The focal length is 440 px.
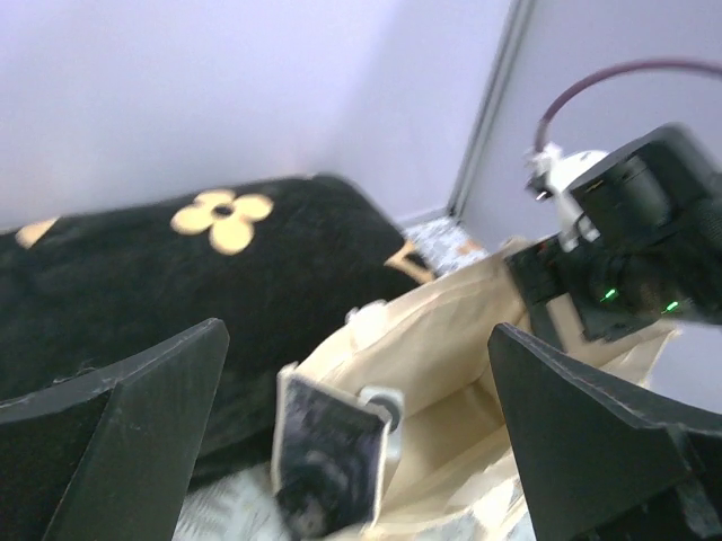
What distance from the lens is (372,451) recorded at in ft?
1.010

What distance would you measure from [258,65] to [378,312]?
402 millimetres

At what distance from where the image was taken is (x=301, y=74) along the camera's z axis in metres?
0.613

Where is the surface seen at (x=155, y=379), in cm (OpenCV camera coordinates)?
(-4.9, 2.4, 10.3)

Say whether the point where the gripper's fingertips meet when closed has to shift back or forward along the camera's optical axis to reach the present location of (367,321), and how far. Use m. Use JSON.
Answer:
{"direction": "forward", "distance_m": 0.205}

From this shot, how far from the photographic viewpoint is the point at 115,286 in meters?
0.398

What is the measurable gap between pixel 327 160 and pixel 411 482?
20.02 inches

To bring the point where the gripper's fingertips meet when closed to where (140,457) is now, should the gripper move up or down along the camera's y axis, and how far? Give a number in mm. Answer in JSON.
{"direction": "down", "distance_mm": 22}

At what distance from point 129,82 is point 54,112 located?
0.281ft

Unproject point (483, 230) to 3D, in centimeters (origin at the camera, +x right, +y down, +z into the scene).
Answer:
(26.8, -10.4, 98.7)

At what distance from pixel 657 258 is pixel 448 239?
2.133 ft

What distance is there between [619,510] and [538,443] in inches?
1.36

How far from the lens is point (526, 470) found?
11.7 cm

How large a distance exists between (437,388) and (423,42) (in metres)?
0.530

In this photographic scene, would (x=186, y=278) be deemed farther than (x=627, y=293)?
Yes

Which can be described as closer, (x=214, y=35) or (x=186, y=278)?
(x=186, y=278)

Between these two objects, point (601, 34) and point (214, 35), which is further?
point (601, 34)

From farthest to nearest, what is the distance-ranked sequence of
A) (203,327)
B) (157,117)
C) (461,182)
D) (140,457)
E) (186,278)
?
(461,182)
(157,117)
(186,278)
(203,327)
(140,457)

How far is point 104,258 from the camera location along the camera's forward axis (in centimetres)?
41.4

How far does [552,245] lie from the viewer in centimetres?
35.7

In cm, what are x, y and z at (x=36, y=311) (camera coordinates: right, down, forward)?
(-28.1, 3.0, 37.1)

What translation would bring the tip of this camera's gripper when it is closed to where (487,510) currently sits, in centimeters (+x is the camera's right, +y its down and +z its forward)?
(8.2, 12.9, 12.6)

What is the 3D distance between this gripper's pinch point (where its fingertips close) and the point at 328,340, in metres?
0.190

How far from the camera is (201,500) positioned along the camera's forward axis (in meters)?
0.503

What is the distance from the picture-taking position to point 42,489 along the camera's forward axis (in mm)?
68

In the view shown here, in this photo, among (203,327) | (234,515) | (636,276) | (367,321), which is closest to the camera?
(203,327)

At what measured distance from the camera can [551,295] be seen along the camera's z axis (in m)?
0.361
